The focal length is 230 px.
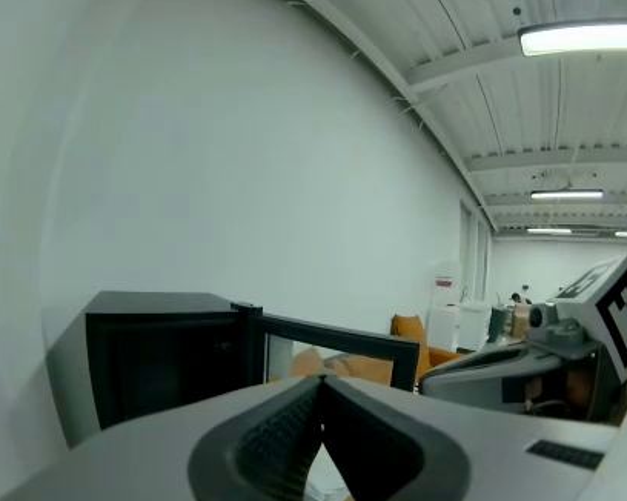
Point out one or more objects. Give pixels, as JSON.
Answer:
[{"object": "fridge", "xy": [152, 351]}]

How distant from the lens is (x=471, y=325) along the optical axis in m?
2.653

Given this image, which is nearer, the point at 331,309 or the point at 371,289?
the point at 331,309

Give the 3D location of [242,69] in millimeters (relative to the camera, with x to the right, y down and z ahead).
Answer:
(-322, -822, 890)

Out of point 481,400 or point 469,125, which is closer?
point 481,400

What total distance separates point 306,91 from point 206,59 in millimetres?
551

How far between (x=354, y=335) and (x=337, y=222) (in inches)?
37.51

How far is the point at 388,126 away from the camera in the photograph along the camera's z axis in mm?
1717

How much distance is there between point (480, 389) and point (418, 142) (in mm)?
2497

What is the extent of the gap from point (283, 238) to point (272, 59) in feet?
3.040

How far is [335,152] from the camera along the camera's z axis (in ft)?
4.258

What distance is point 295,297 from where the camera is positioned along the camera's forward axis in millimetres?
1117

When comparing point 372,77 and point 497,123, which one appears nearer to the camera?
point 372,77

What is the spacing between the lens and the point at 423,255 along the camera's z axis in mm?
2164

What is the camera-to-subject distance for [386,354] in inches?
15.05

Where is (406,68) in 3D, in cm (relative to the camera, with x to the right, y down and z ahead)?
(76.5, -153.1, 159.8)

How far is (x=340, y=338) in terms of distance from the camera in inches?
16.85

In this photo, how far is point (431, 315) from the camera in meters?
2.214
